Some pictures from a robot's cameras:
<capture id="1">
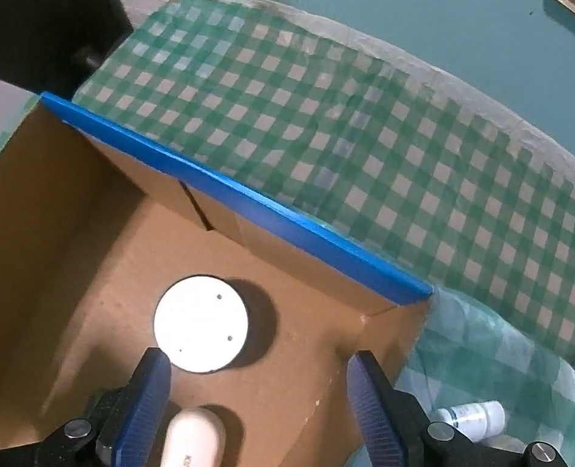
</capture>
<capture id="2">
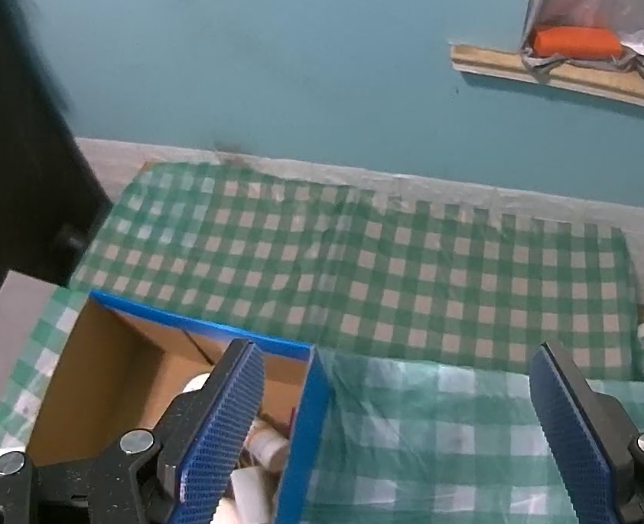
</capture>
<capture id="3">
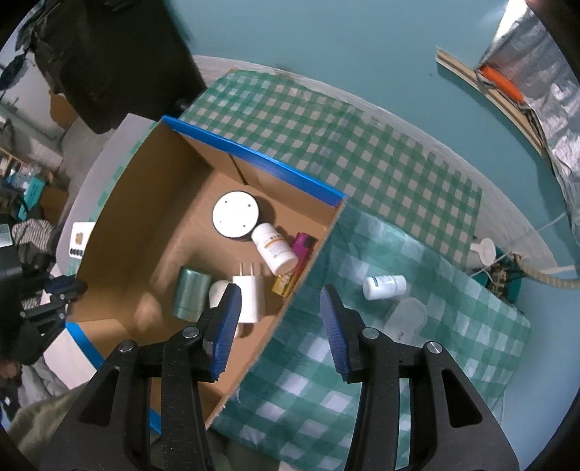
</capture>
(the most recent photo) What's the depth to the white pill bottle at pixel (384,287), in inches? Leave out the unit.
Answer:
9.1
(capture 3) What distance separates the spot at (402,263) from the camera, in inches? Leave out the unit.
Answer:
10.2
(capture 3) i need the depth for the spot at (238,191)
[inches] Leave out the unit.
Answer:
10.5
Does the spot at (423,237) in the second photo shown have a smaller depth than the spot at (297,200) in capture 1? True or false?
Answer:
false
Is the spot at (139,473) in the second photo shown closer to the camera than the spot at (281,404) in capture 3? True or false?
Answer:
true
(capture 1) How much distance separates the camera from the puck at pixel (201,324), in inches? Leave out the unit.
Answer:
8.2
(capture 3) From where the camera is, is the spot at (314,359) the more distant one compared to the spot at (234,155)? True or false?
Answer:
true
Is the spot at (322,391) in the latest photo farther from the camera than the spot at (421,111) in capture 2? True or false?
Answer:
false
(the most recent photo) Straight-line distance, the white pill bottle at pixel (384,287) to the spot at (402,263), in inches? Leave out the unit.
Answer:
2.1
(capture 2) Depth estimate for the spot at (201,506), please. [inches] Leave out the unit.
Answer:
3.1
